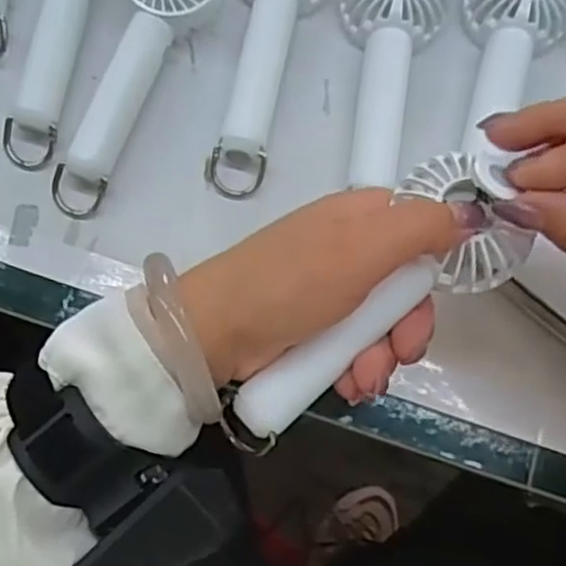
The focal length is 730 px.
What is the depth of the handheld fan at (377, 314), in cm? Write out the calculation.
Endpoints: (236, 390), (513, 197)
Real size ≈ 13.5 cm
Size in pixels = √((513 − 236)² + (390 − 197)²) = 338 px
Depth = focal length × real size / size in pixels = 730 × 13.5 / 338 = 29.2 cm
